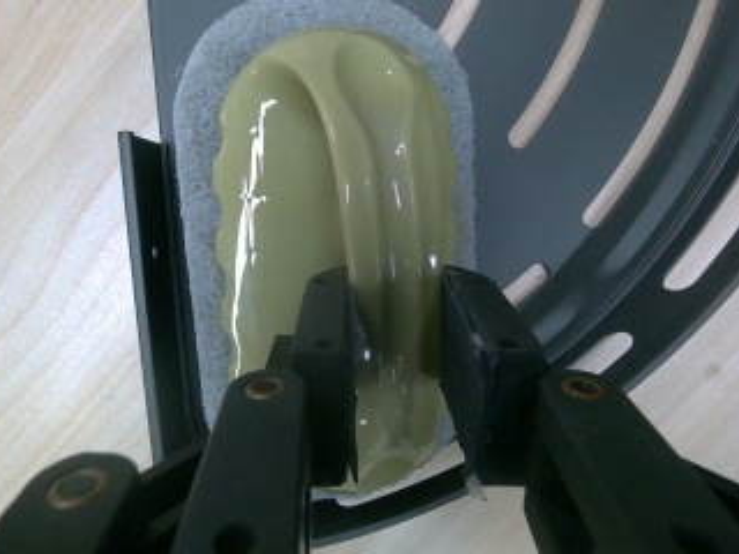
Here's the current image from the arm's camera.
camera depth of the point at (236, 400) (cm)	6.7
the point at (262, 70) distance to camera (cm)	9.9
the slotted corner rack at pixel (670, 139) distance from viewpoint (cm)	18.3
